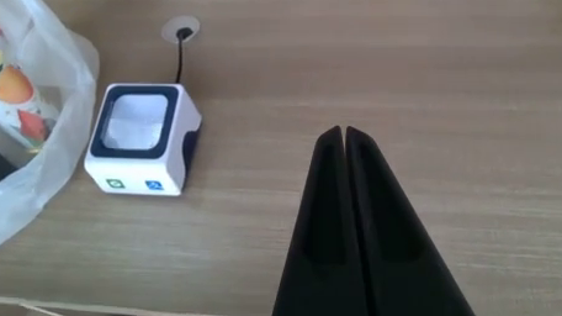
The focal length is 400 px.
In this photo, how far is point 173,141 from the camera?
0.433m

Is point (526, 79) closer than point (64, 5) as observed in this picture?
Yes

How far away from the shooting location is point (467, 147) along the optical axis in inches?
17.59

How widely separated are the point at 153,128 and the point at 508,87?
424 mm

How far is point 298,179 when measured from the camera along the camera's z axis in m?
0.447

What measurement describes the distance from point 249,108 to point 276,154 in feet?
0.259

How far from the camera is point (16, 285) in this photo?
1.375 ft

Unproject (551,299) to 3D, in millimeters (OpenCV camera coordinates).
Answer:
(257, 134, 363)

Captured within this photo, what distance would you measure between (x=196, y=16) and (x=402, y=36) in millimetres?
298

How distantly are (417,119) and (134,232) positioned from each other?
13.44 inches

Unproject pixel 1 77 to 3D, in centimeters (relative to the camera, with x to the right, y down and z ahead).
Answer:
(-29.7, -8.6, 45.1)

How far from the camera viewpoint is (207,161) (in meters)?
0.473

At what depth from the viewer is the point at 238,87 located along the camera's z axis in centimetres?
52.8

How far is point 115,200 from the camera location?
458 mm

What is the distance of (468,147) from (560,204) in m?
0.109

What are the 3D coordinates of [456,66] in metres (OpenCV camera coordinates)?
(0.228, -0.119, 0.509)

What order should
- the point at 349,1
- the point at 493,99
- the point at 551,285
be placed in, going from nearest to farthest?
the point at 551,285 < the point at 493,99 < the point at 349,1

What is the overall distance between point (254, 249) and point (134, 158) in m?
0.152

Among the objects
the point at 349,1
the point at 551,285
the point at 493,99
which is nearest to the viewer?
the point at 551,285

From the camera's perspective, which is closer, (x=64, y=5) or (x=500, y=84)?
(x=500, y=84)

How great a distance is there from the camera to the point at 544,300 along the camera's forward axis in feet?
1.192

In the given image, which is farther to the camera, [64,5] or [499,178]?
[64,5]

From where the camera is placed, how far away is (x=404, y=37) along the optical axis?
0.545 metres
